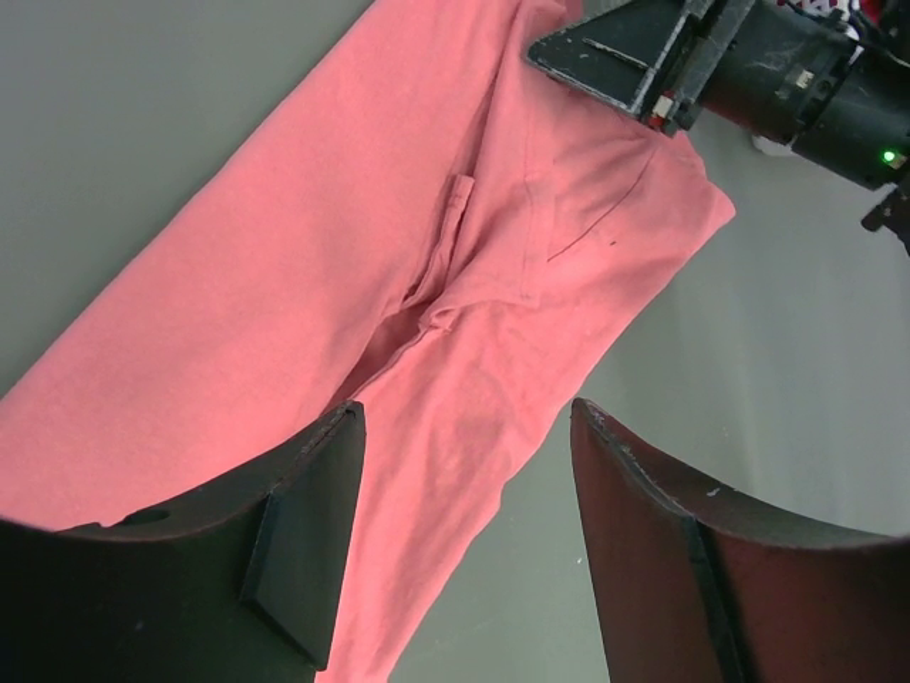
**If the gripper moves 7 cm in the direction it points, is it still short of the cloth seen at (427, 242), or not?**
yep

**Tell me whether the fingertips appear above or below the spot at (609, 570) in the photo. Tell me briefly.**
The fingertips appear above the spot at (609, 570) in the photo.

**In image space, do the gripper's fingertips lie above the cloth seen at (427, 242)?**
Nope.

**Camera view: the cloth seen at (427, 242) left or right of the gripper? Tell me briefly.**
It's left for the cloth seen at (427, 242).

